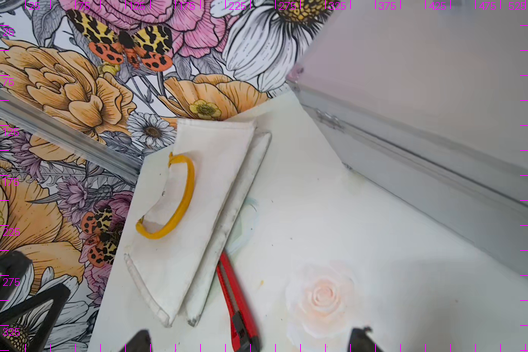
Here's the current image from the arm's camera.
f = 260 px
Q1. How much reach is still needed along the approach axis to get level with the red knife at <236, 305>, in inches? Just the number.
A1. 7.5

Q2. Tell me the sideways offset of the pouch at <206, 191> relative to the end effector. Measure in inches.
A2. 3.3 to the left

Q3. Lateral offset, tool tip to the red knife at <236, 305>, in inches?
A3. 0.7 to the left

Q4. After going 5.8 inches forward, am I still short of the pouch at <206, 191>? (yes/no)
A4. yes

